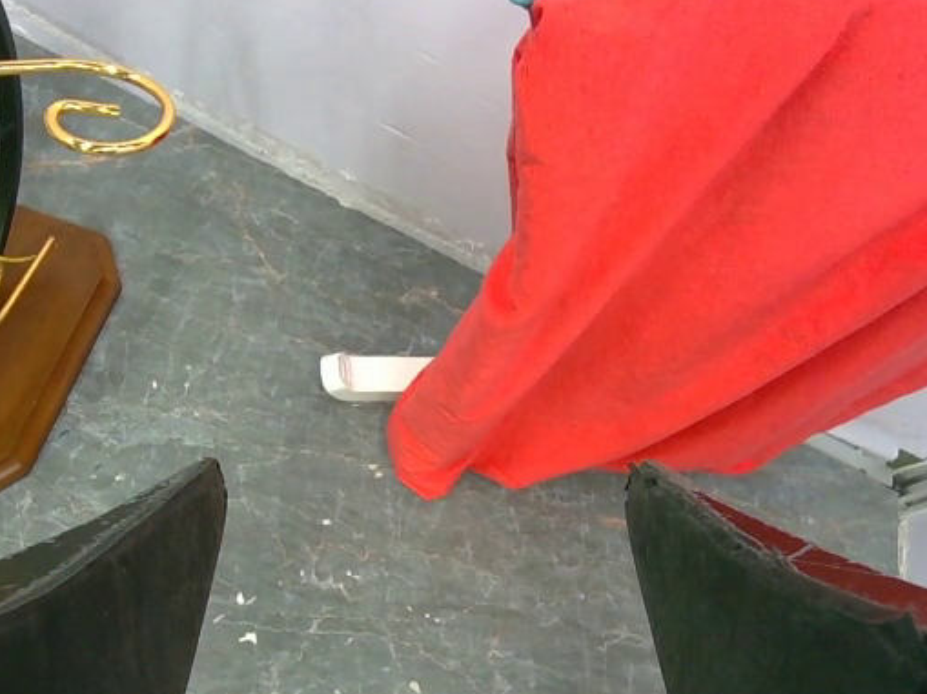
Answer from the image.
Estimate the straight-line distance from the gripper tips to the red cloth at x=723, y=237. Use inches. 9
